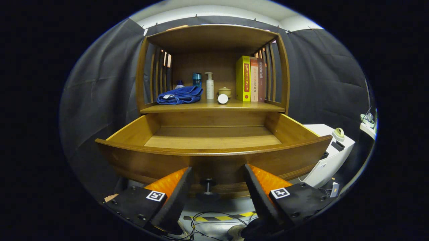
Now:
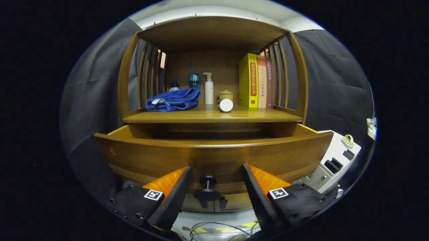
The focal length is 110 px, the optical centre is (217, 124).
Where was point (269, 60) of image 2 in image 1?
[261, 61]
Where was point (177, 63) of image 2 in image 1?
[181, 63]
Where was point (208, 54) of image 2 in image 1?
[208, 55]
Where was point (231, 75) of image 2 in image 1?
[229, 74]
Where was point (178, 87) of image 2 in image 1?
[183, 84]
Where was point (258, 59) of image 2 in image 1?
[251, 60]
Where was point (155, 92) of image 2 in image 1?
[164, 88]
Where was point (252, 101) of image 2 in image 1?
[246, 96]
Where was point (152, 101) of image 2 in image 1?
[163, 96]
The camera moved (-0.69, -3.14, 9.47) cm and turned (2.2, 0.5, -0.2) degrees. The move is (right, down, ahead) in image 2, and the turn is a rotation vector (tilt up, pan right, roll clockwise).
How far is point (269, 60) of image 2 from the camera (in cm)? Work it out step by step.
Match in image 1: (261, 61)
Lens distortion: too large to triangulate
Estimated depth ≈ 37.1 cm
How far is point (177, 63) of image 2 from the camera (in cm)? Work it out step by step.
Match in image 1: (181, 63)
Lens distortion: too large to triangulate
Estimated depth ≈ 50.4 cm
